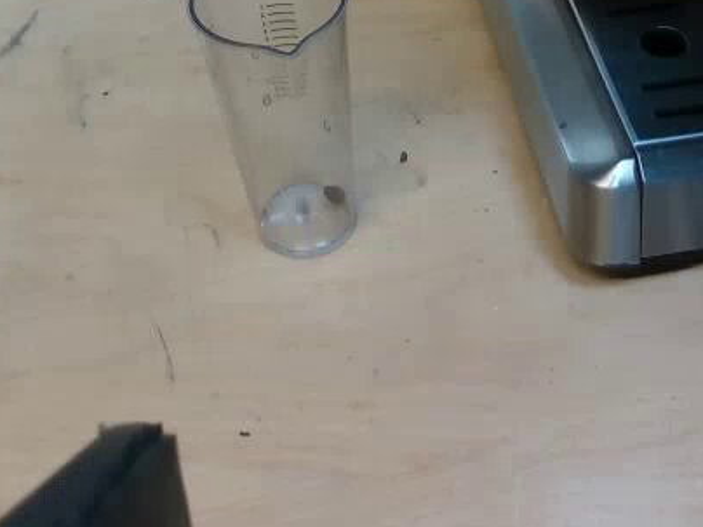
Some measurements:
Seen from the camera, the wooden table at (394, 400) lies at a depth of 382 mm.
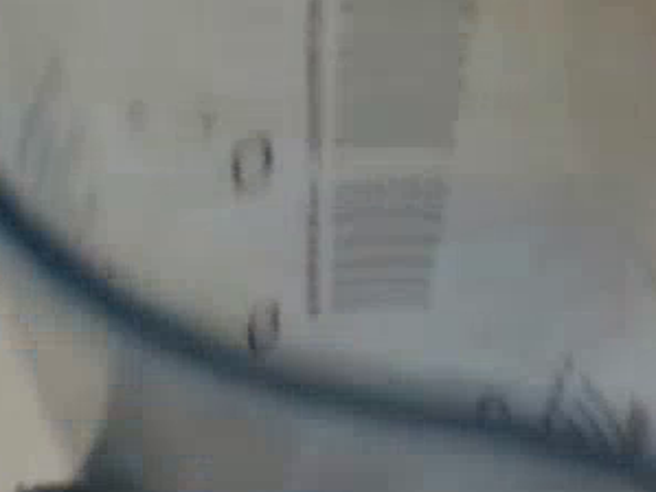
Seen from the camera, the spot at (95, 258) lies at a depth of 189 mm.
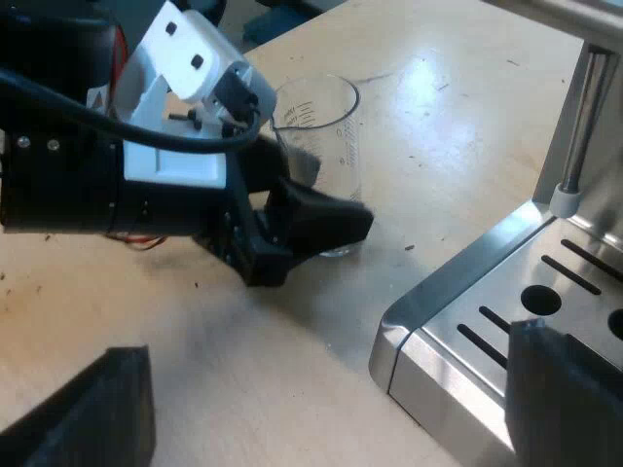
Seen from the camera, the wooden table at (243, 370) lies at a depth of 356 mm.
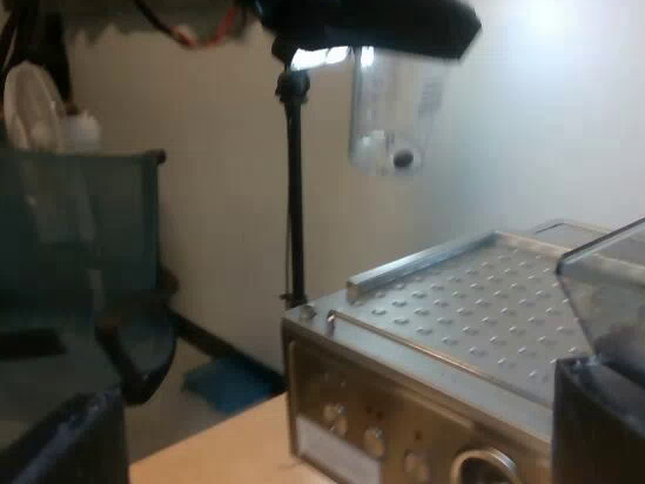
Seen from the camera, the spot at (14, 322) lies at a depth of 1767 mm.
